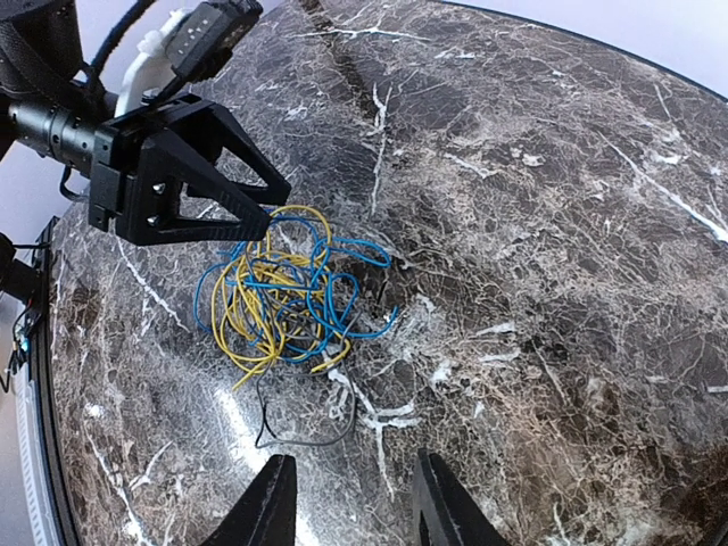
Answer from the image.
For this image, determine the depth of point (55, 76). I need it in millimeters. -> About 159 mm.
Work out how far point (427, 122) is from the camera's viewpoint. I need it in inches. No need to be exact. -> About 12 in.
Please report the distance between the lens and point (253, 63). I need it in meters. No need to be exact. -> About 0.53 m.
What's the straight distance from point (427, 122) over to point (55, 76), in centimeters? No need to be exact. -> About 28 cm.
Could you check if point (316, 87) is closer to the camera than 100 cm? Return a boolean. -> True
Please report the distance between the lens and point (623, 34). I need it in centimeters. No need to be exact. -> About 27 cm.
